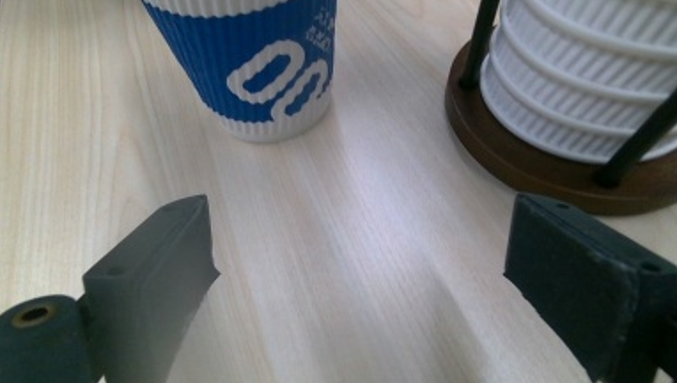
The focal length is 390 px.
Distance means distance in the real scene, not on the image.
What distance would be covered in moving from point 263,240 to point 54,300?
8.8 centimetres

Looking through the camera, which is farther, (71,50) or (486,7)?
(71,50)

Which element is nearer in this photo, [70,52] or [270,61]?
[270,61]

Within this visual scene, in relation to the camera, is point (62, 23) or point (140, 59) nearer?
point (140, 59)

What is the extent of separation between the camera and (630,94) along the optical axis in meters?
0.116

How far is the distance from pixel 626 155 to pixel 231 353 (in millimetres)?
142

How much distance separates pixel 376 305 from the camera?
0.131m

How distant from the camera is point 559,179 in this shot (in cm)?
14.0

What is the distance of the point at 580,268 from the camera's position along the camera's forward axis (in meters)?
0.074

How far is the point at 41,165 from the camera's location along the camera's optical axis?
172mm

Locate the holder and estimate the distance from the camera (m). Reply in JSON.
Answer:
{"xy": [553, 169], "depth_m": 0.142}

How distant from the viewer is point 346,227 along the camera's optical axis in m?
0.148

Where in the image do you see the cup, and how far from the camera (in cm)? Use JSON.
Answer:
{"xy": [241, 59], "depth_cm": 12.6}

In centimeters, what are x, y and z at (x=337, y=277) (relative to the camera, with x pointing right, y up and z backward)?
(0.0, -3.1, -13.7)

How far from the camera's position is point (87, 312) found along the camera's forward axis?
6.2cm

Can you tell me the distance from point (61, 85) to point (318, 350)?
0.195 metres

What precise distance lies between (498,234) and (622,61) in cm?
6.6

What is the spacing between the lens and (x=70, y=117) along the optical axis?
0.188 meters

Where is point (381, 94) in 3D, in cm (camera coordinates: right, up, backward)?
(2.1, 4.6, -18.4)
